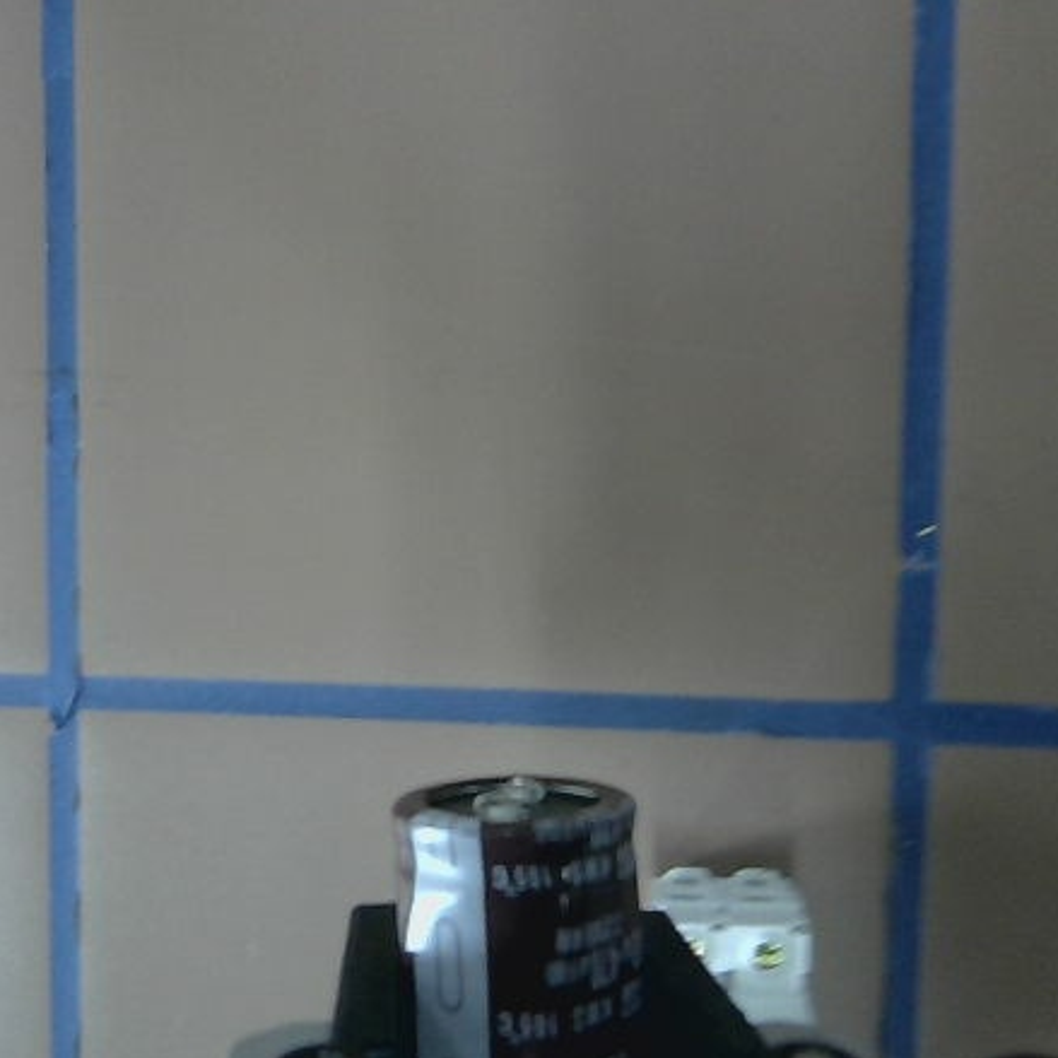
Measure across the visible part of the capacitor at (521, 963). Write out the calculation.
True span ≈ 2.7 cm
Endpoints: (411, 966), (640, 961)
Apparent span = sqrt((640 - 411)^2 + (966 - 961)^2) = 229 px
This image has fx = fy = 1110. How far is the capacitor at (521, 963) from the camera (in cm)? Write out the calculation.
Distance from the camera = focal length * true span / apparent span = 1110 * 2.7 / 229 = 13.1 cm
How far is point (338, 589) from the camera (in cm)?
31.6
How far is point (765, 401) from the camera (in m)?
0.29
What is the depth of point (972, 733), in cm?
28.3
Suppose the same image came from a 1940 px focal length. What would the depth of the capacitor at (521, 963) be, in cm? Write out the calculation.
Distance from the camera = focal length * true span / apparent span = 1940 * 2.7 / 229 = 22.9 cm
